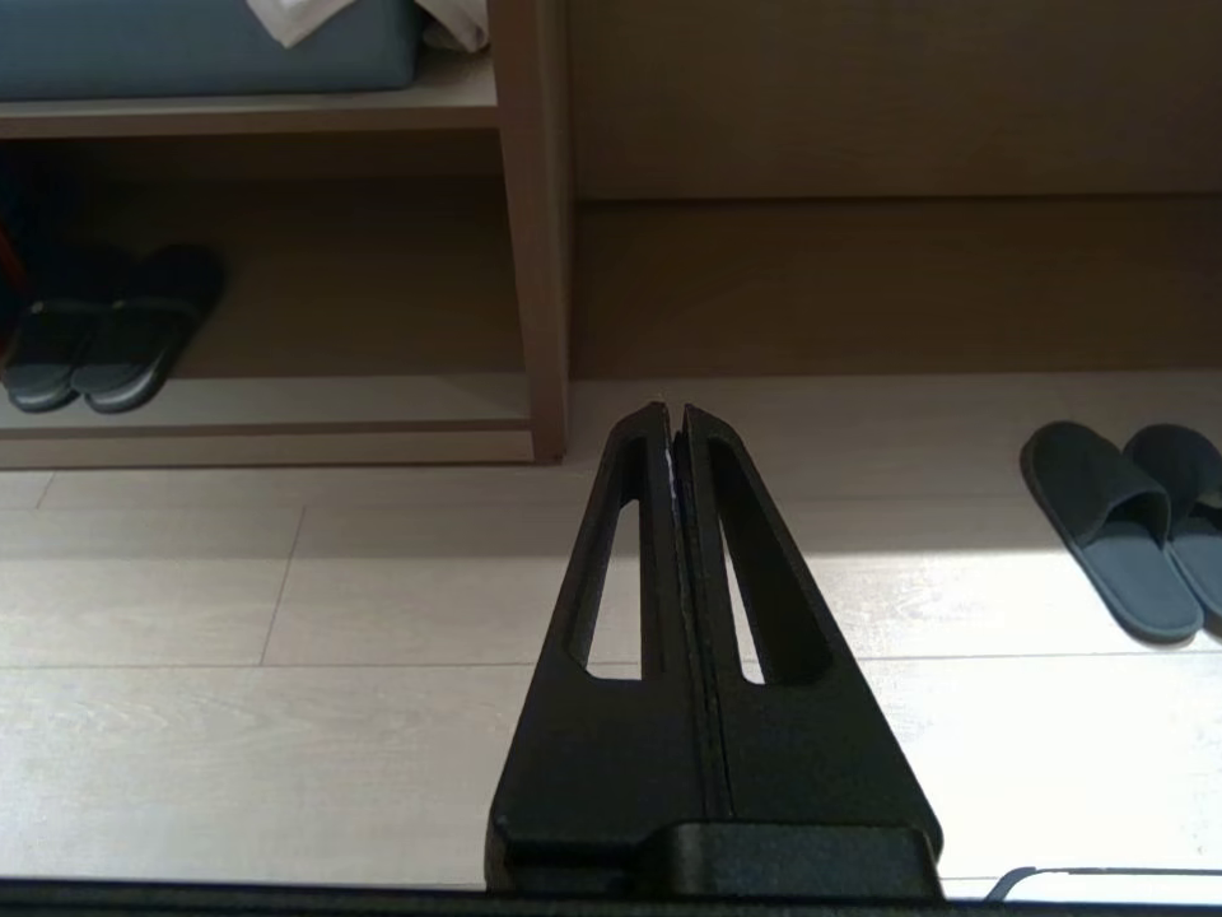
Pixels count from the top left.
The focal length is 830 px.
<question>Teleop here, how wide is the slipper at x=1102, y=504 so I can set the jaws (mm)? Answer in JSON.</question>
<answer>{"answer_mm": 106}</answer>
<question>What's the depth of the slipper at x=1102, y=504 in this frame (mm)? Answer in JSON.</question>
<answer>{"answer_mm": 846}</answer>
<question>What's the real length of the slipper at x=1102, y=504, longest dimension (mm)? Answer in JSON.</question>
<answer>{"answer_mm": 265}</answer>
